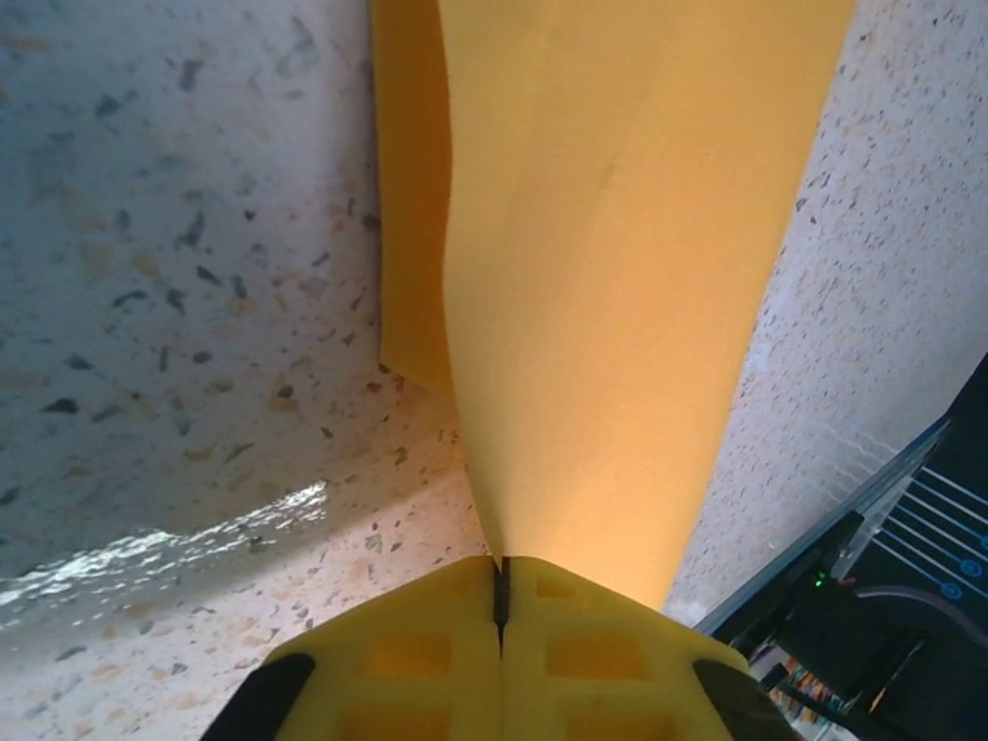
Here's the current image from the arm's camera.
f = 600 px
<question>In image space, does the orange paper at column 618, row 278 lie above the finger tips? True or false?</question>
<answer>True</answer>
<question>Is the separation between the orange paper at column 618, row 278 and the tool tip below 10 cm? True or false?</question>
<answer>True</answer>
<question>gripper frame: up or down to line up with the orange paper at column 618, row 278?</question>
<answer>Up</answer>
